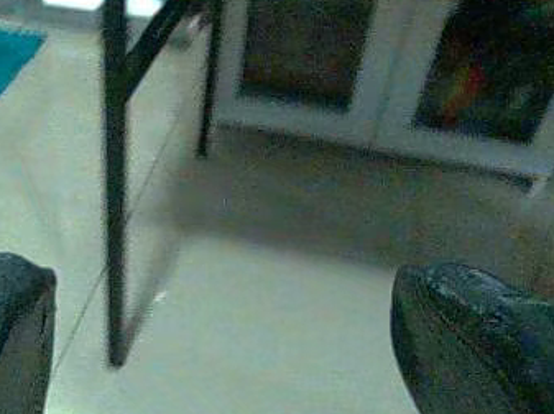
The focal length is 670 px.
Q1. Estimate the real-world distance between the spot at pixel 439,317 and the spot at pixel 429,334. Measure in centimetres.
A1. 0.4

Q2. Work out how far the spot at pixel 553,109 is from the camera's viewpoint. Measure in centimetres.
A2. 124.5

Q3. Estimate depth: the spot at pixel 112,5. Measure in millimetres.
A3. 652

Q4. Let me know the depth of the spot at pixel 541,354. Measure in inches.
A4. 2.9

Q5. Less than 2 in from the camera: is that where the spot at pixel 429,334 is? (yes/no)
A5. No.

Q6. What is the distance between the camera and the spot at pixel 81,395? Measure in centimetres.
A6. 90.8

